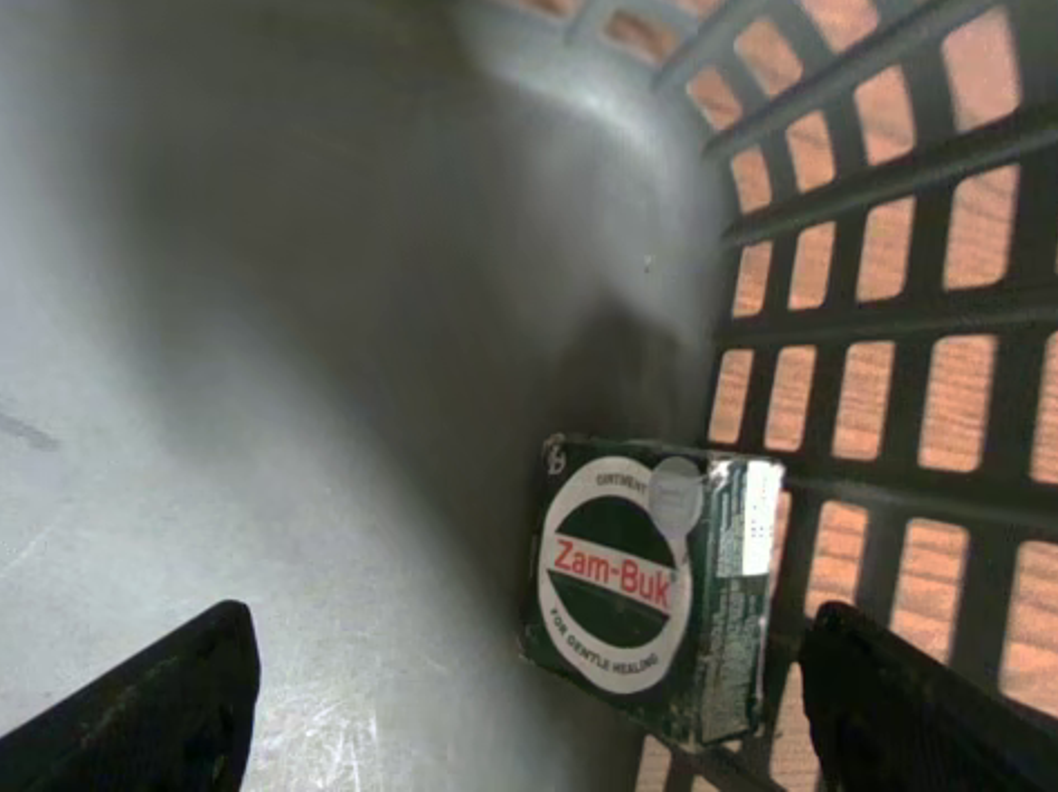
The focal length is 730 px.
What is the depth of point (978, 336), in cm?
13.8
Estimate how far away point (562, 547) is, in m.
0.19
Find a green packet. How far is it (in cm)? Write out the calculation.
Pixel: (649, 580)
Edges: (635, 719), (667, 446)
Size in the image = √((667 − 635)² + (719 − 446)²) = 275 px
Physical size ≈ 6.3 cm
Depth = focal length × physical size ÷ size in the image = 730 × 6.3 ÷ 275 = 16.7 cm
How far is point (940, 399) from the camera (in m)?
0.14
